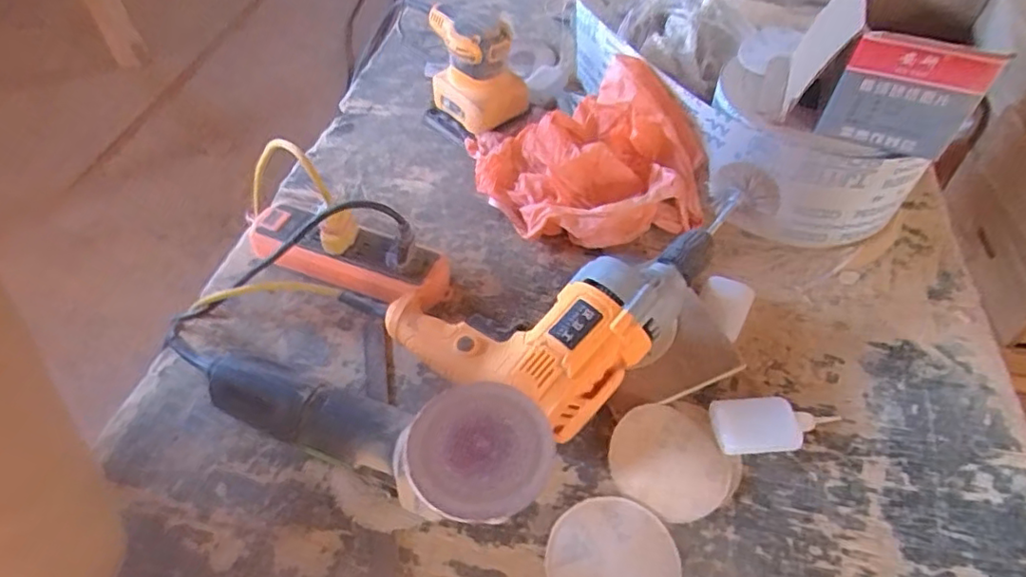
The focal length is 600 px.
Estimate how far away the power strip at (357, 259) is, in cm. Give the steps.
Edge pixels: (252, 227), (448, 288)
Physical span ≈ 20.3 cm
Span in the image = √((448 − 252)² + (288 − 227)²) = 205 px
Distance = focal length × physical span / span in the image = 600 × 20.3 / 205 = 59.4 cm
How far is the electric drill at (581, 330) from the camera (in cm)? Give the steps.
Edge pixels: (384, 314), (732, 211)
Physical span ≈ 33.2 cm
Span in the image = √((732 − 384)² + (314 − 211)²) = 363 px
Distance = focal length × physical span / span in the image = 600 × 33.2 / 363 = 54.9 cm
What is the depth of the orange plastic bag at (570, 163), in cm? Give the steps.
Edge pixels: (508, 219), (690, 116)
Physical span ≈ 22.4 cm
Span in the image = √((690 − 508)² + (219 − 116)²) = 209 px
Distance = focal length × physical span / span in the image = 600 × 22.4 / 209 = 64.3 cm
